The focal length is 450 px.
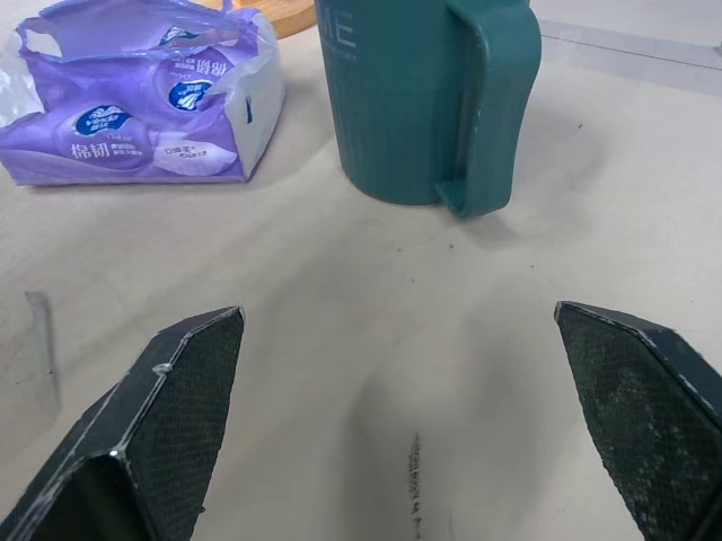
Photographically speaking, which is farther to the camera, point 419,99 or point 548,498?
point 419,99

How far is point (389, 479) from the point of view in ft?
0.383

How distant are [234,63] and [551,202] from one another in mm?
151

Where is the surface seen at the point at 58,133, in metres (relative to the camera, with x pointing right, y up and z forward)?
(-0.128, 0.059, 0.190)

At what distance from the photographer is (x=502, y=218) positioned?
0.176 metres

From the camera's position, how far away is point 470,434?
12.2 centimetres

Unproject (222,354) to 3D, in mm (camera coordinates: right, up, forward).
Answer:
(-26, -17, 88)

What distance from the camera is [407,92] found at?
15.0cm

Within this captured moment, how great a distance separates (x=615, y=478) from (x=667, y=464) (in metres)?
0.014

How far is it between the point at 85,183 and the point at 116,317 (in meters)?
0.083

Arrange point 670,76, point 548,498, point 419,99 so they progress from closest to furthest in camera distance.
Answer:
point 548,498 < point 419,99 < point 670,76

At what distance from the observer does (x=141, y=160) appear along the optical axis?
0.644ft

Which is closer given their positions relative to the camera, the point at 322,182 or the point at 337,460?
the point at 337,460

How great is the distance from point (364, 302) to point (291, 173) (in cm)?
8.2

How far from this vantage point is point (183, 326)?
0.268 ft

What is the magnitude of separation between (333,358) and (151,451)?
0.272 ft

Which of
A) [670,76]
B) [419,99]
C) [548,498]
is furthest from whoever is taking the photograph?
[670,76]

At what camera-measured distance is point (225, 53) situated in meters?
0.201

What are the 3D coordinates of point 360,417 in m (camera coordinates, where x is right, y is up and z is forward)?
(0.002, -0.043, 0.128)

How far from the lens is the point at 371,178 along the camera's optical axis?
7.30 inches

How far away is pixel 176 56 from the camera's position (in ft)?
0.636

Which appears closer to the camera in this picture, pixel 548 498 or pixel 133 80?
pixel 548 498

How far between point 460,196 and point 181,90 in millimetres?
129
